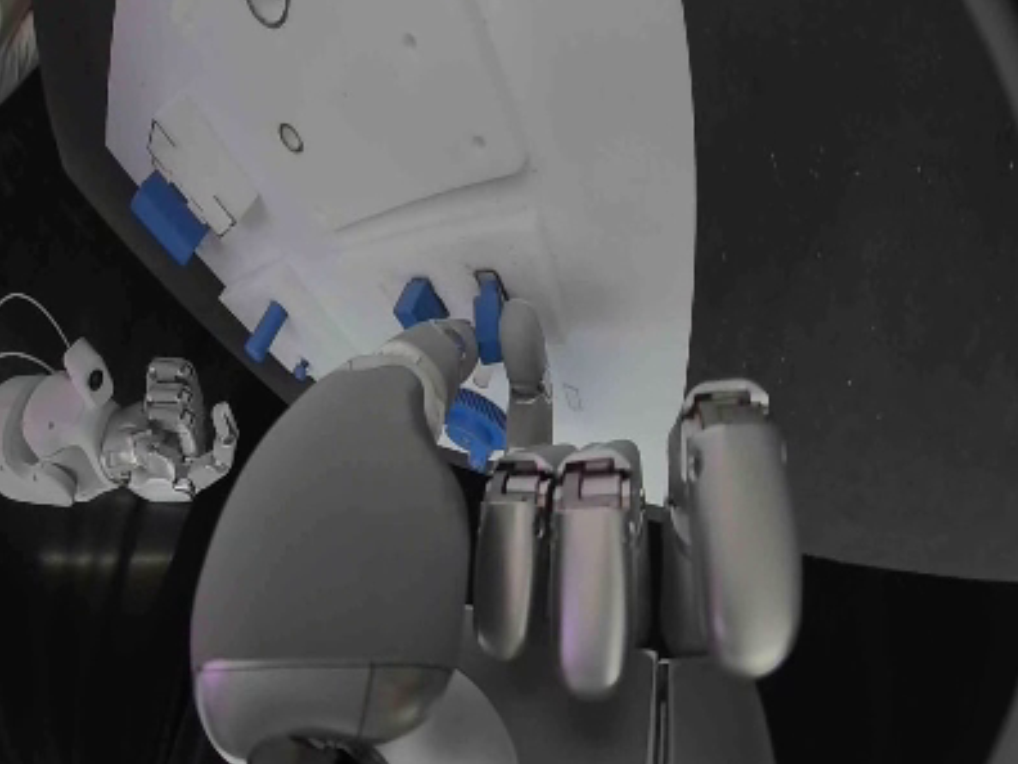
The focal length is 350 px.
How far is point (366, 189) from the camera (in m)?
0.124
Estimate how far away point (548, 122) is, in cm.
8.8
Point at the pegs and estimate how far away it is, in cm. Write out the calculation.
Location: (420, 297)
Opposite edges: (394, 315), (438, 293)
Span in pixels = sqrt((438 - 394)^2 + (315 - 293)^2) = 49 px
Actual span ≈ 2.1 cm
Distance from the camera = focal length * actual span / span in pixels = 350 * 2.1 / 49 = 15.0 cm
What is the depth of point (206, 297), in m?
0.353
